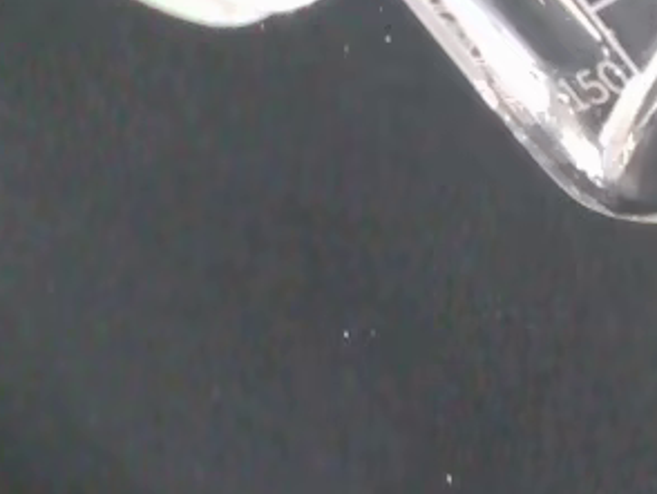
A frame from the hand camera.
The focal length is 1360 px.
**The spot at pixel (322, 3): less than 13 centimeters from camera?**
no

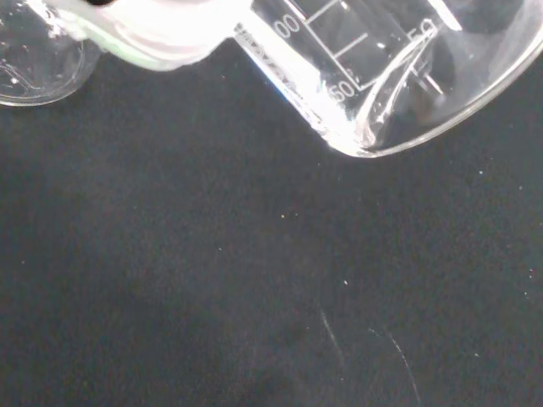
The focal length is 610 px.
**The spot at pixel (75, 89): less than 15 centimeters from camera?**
no

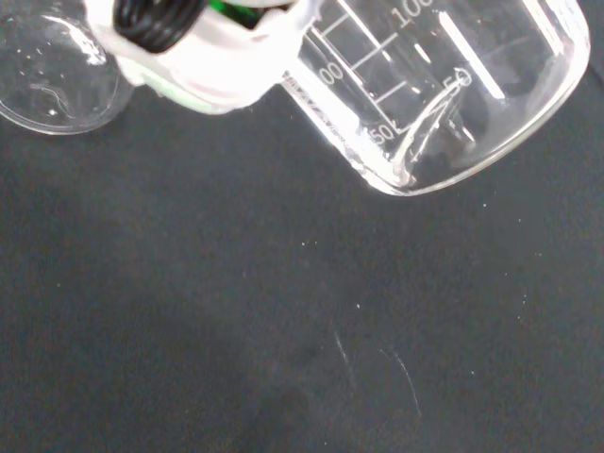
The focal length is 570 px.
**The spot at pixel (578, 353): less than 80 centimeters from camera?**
yes

